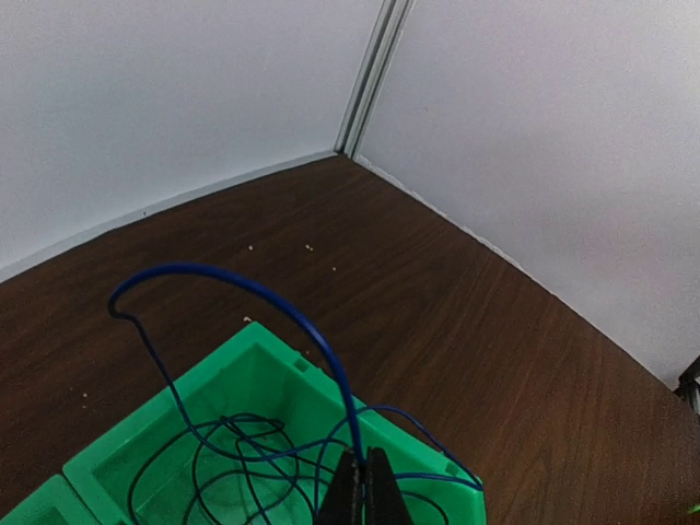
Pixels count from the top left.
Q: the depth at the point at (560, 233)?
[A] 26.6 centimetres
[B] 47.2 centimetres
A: [B]
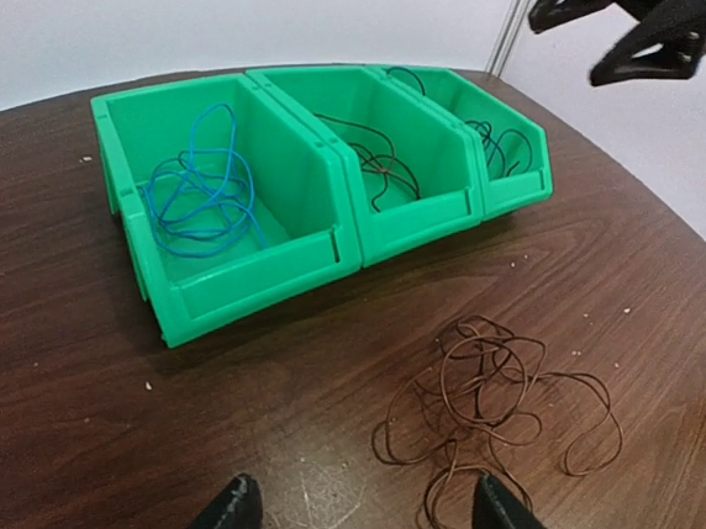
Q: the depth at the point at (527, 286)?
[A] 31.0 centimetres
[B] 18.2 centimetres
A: [A]
